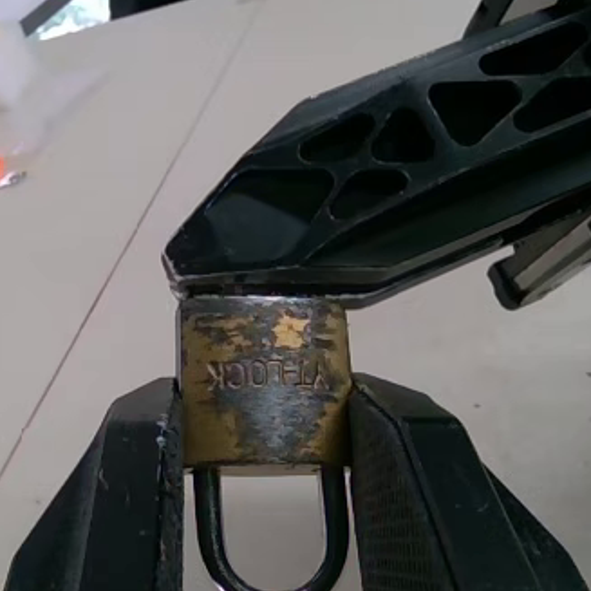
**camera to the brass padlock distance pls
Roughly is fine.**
4 inches.

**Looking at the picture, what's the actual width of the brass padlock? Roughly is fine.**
1 inch.

